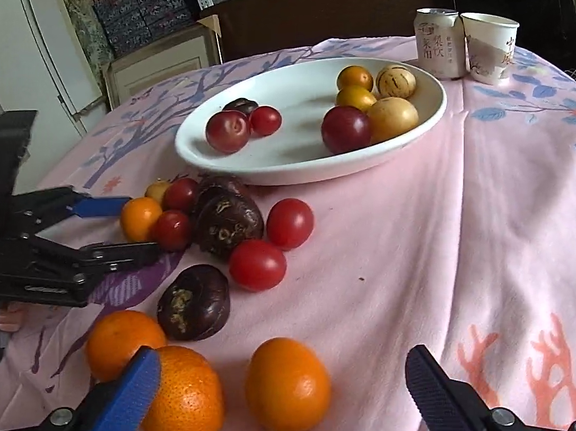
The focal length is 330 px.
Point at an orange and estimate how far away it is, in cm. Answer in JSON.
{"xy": [288, 386], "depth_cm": 11.3}
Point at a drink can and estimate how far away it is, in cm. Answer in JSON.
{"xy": [437, 43], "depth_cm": 29.5}
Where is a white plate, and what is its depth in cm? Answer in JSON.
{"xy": [297, 164], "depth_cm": 19.7}
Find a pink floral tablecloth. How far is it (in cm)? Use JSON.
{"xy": [521, 227], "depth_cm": 16.0}
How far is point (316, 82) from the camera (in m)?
0.36
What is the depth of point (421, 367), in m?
0.10
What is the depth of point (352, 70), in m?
0.28
